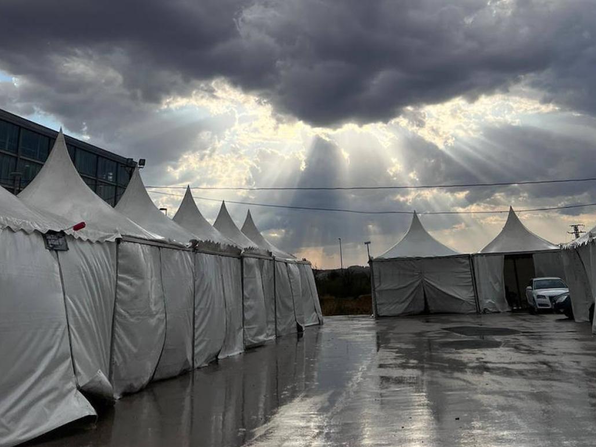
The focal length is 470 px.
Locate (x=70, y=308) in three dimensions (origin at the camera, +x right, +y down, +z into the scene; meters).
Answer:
(-3.04, 1.14, 6.31)

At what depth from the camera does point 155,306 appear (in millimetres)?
8312

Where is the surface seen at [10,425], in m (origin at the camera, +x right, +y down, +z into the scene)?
(-2.97, 2.09, 4.88)

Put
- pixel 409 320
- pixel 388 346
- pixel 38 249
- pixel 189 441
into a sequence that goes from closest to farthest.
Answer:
pixel 189 441, pixel 38 249, pixel 388 346, pixel 409 320

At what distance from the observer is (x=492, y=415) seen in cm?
551

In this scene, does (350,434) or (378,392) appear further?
(378,392)

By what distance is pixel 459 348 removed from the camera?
11.4 metres

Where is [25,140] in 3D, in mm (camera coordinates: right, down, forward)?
(-19515, -5964, 33847)

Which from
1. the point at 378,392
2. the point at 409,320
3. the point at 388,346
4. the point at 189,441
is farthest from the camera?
the point at 409,320

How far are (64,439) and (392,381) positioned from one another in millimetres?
4930

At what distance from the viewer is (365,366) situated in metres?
9.52

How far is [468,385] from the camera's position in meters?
7.26

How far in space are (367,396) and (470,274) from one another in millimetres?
19170

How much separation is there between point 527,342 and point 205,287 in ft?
27.2

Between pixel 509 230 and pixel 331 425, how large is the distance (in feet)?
78.1

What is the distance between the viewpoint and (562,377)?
760 cm

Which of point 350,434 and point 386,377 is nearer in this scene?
point 350,434

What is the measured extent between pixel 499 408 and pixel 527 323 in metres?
13.4

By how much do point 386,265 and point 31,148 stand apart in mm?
26986

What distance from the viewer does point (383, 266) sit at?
24.6 metres

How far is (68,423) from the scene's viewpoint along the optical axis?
547 cm

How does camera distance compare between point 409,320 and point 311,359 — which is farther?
point 409,320

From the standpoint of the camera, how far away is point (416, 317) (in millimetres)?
23111
